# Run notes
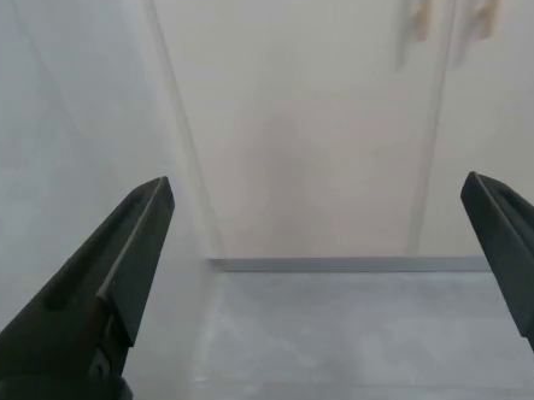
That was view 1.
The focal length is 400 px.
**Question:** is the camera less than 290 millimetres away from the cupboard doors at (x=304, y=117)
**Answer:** No

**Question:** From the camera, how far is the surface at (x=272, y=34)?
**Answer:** The surface at (x=272, y=34) sits about 551 millimetres away.

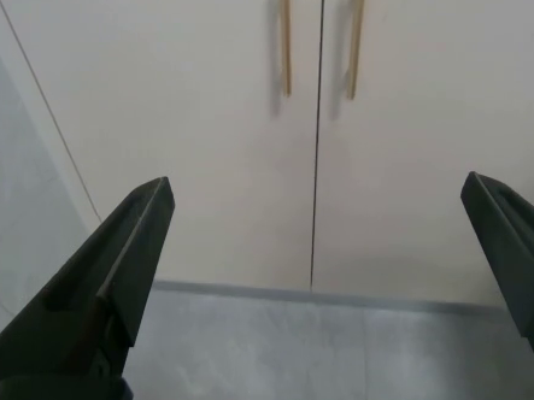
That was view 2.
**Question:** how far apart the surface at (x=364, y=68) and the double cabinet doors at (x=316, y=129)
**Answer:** Somewhere around 110 millimetres.

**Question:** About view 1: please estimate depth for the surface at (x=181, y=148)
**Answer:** The depth is 684 millimetres.

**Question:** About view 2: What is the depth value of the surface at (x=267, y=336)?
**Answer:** Roughly 853 millimetres.

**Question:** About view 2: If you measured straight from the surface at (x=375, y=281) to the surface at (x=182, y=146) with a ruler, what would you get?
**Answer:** Around 446 millimetres, point to point.

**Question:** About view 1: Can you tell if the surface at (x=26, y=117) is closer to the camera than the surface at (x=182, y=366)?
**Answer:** Yes

